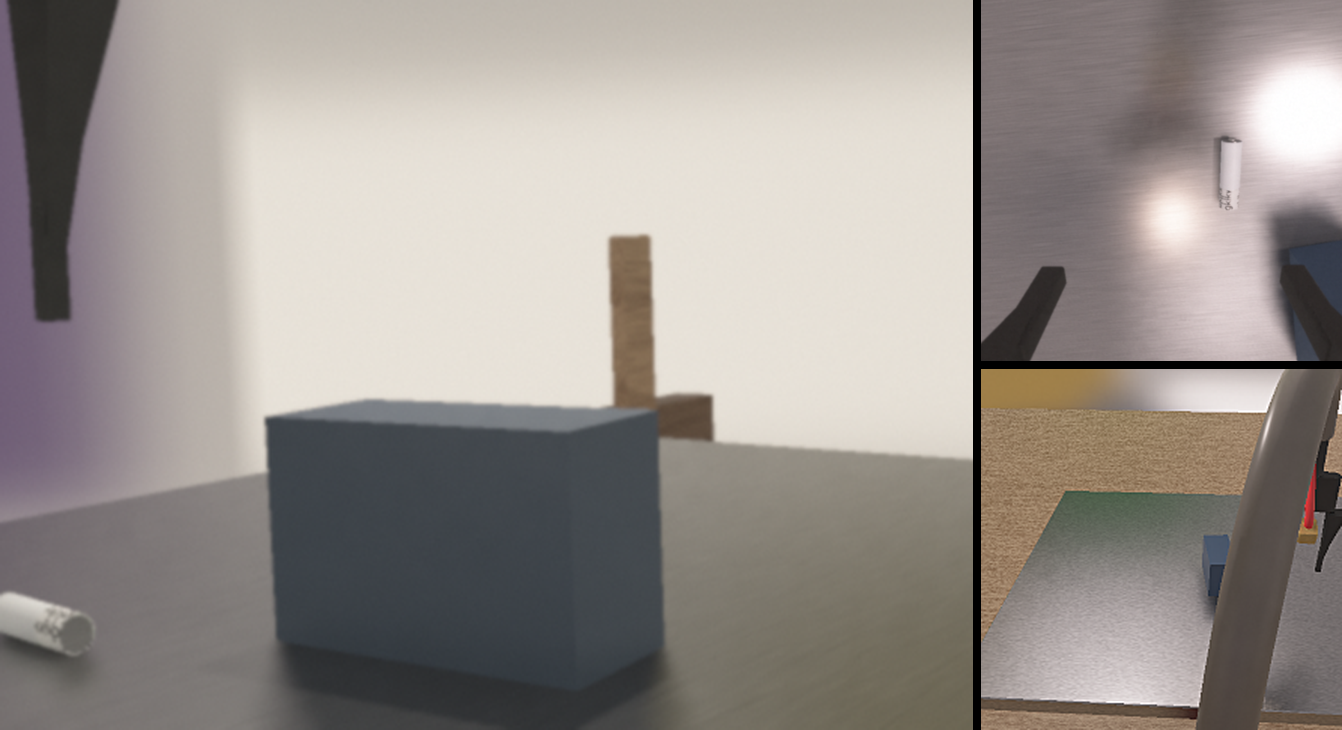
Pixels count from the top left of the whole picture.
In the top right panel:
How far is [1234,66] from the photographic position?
0.213m

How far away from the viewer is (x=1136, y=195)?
9.57 inches

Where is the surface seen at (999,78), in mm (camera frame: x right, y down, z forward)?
(-108, -68, 219)

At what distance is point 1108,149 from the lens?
0.232 m

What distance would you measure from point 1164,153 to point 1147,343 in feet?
0.589

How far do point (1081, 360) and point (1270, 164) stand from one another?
0.812 ft

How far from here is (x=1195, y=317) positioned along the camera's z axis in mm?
278

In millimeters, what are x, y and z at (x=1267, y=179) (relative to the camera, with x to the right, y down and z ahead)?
(80, 0, 237)

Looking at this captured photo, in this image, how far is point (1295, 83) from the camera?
0.707 feet

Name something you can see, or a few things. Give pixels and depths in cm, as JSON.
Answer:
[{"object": "battery", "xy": [1229, 174], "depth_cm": 22.2}]

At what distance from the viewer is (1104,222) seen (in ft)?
0.822

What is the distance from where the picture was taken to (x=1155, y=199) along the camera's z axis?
24.4 centimetres

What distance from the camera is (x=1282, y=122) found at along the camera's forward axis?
224mm

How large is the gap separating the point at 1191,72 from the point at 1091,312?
216mm
